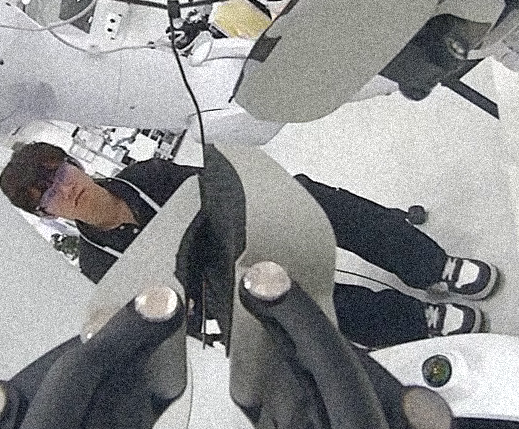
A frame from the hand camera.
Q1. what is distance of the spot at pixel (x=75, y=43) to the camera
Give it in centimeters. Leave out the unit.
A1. 44

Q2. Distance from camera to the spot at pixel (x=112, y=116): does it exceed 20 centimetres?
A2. yes

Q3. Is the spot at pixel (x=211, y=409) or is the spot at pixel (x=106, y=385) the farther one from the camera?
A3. spot at pixel (x=211, y=409)

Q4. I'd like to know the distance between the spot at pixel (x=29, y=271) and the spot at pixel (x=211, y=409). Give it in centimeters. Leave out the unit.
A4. 21

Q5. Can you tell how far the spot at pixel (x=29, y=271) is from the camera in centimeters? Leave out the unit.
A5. 34

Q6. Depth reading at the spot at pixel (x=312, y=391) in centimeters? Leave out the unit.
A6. 7

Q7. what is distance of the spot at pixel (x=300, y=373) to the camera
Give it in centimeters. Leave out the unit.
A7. 8

